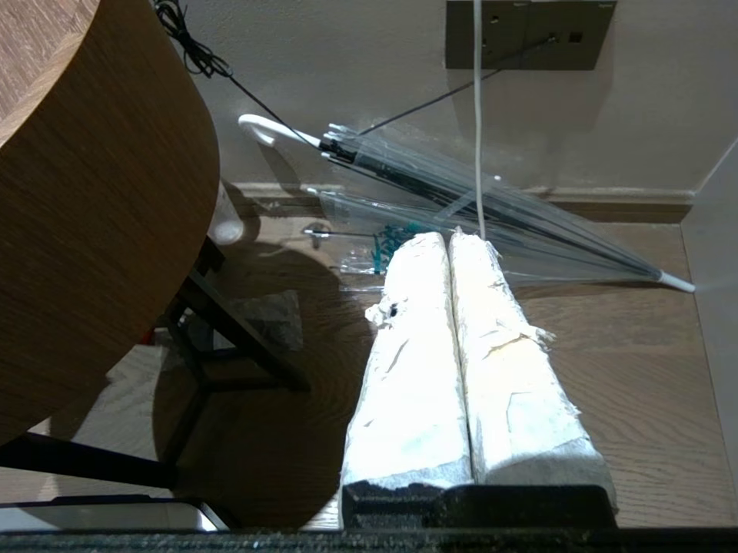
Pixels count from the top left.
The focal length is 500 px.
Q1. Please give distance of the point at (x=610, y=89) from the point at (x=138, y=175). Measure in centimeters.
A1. Close to 54.1 cm.

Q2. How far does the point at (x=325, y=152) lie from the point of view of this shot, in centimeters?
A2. The camera is 71.8 cm from the point at (x=325, y=152).

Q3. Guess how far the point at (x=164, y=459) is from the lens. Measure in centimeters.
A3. 68.9 cm.

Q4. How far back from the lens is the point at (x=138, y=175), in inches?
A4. Depth: 11.4 in.

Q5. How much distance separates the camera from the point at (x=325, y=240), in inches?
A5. Approximately 34.2 in.

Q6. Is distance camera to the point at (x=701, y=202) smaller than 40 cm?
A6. No.

